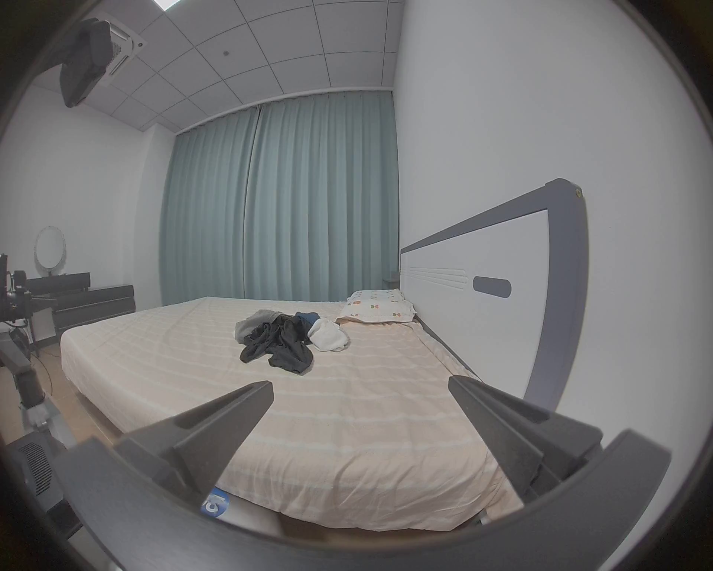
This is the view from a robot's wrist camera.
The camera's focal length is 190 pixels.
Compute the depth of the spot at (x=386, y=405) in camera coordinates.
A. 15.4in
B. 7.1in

A

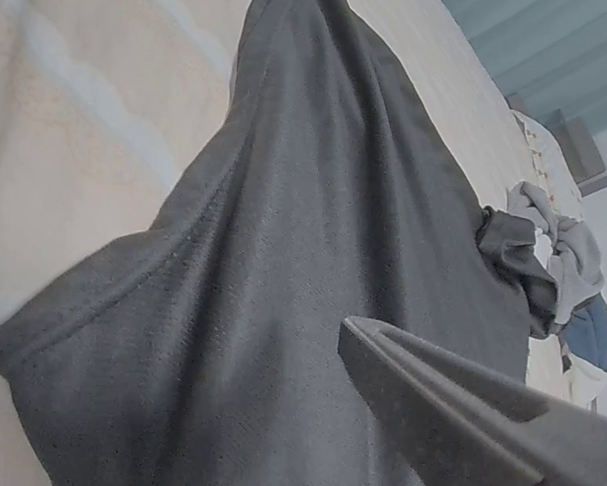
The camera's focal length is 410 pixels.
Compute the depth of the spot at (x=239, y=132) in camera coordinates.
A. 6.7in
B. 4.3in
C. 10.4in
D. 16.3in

A

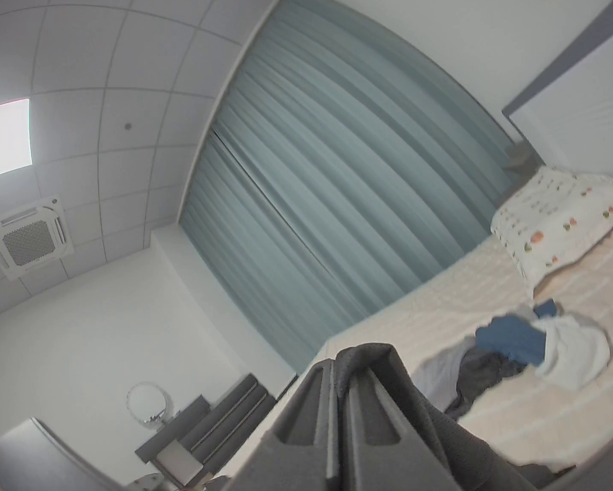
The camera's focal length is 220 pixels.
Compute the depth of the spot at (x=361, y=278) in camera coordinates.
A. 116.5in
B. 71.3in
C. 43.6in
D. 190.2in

B

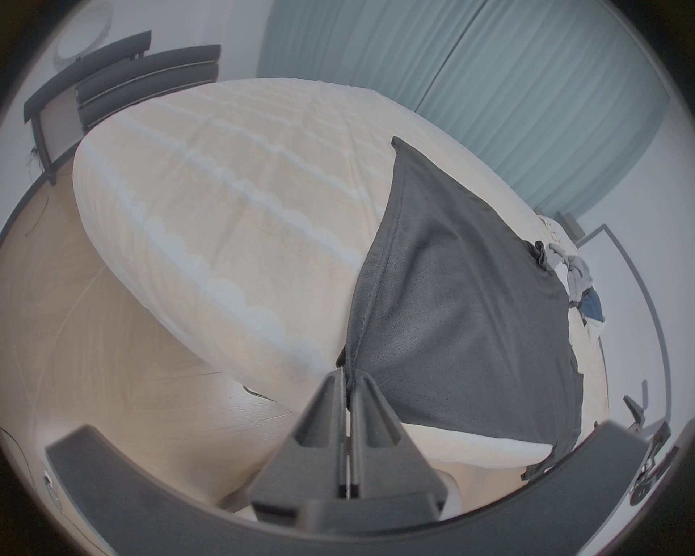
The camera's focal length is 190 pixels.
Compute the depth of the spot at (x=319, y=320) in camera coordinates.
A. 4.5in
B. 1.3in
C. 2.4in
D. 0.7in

A

